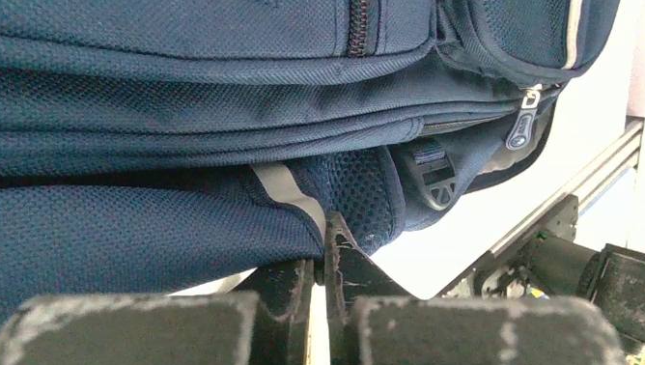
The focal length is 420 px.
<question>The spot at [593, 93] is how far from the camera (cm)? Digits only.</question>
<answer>47.7</answer>
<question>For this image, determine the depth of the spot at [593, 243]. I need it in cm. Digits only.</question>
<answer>59.3</answer>
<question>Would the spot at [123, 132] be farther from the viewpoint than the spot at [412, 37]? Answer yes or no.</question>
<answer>no</answer>
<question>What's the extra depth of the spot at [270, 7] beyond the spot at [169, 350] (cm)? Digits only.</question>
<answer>7.8</answer>
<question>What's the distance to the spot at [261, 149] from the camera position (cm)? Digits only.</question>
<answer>12.2</answer>
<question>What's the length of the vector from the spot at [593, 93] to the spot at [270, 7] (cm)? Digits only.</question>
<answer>49.7</answer>
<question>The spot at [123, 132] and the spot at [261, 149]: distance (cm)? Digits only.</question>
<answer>3.8</answer>
